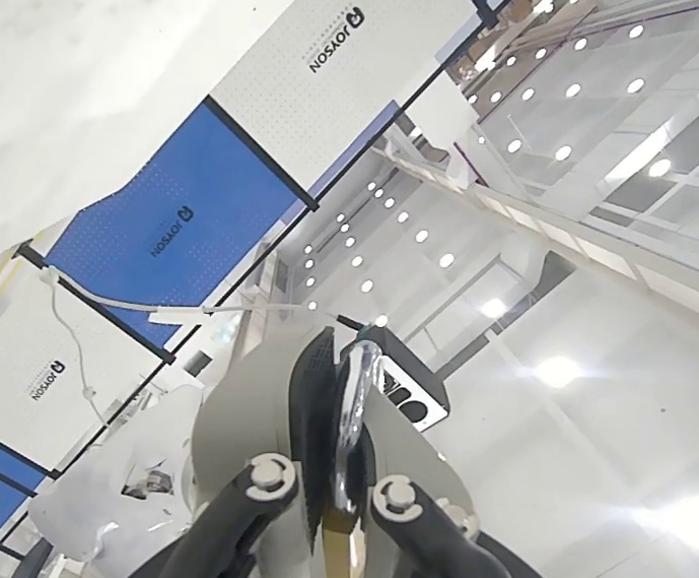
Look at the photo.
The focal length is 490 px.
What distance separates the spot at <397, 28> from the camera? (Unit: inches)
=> 108.7 inches
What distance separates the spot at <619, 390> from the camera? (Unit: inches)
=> 262.5 inches
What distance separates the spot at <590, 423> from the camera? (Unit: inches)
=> 262.1 inches
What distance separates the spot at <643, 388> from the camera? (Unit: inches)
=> 251.9 inches
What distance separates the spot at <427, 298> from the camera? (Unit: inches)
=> 460.7 inches
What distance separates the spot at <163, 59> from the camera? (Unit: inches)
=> 13.7 inches
